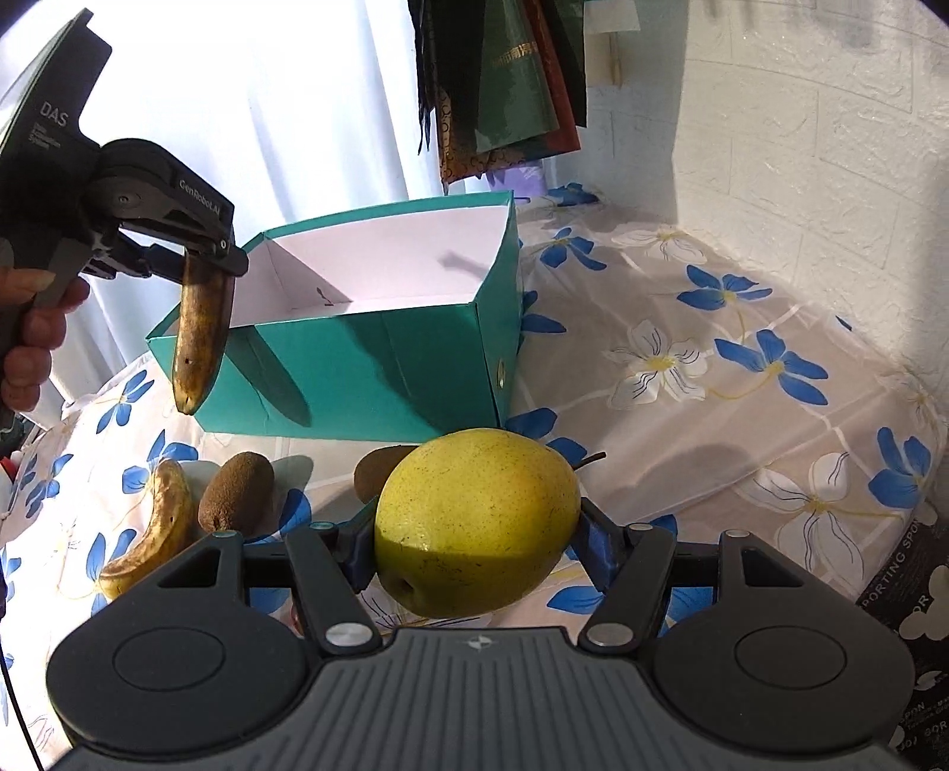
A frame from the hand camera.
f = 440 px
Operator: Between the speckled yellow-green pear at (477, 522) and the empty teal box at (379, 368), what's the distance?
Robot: ~16.8cm.
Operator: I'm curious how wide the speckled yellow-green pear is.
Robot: ~5.3cm.
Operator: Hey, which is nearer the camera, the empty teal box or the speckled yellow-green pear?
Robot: The speckled yellow-green pear.
